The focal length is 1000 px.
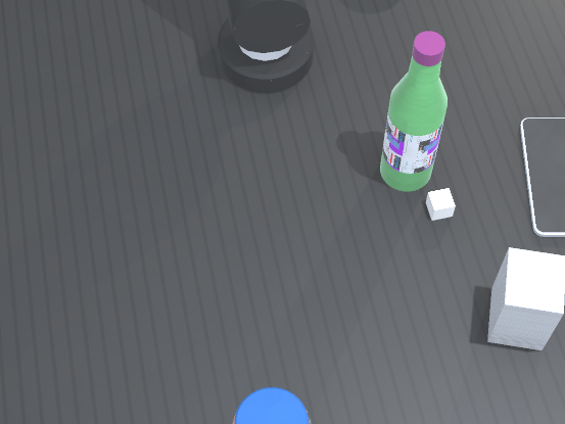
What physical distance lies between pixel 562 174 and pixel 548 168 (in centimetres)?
1.7

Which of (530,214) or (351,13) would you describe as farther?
(351,13)

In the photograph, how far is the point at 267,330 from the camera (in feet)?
3.498

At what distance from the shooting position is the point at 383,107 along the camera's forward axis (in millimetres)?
1207

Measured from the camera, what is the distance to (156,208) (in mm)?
1141

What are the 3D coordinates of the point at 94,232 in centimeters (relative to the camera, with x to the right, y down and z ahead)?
(-21.3, 2.3, 112.6)

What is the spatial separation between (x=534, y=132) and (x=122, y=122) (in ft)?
1.615

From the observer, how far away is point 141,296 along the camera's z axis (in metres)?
1.087

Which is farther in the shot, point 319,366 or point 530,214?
point 530,214

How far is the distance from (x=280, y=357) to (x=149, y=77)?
15.87 inches

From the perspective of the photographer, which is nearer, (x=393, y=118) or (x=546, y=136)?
(x=393, y=118)

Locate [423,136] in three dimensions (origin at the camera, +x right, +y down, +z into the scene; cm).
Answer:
(14.9, -8.0, 105.1)

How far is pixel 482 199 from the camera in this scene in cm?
114.3

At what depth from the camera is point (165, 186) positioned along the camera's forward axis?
115.5cm

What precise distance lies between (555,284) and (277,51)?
433 millimetres

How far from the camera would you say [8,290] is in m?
1.091

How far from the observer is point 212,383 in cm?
103.7
